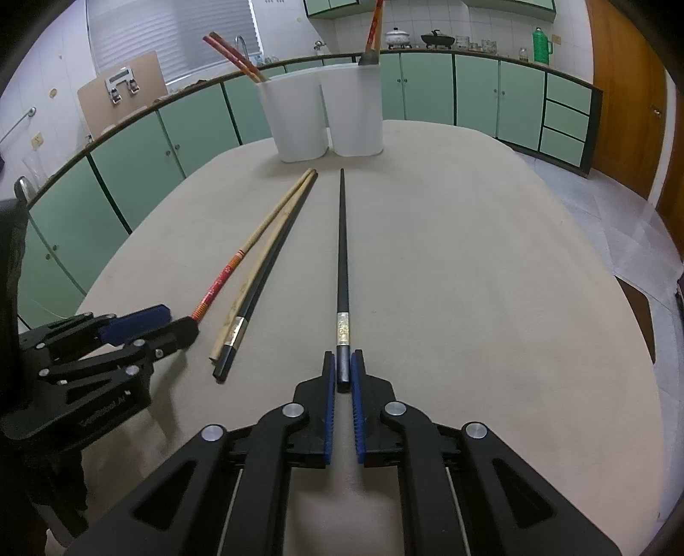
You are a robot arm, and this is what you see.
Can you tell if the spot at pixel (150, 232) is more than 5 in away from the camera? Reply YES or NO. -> YES
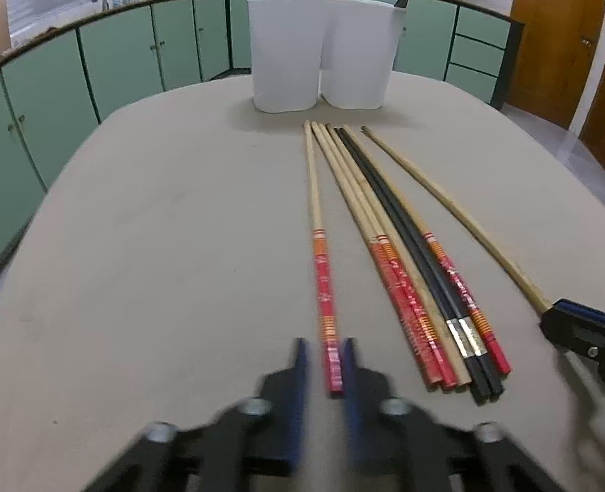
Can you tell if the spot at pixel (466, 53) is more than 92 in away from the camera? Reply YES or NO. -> NO
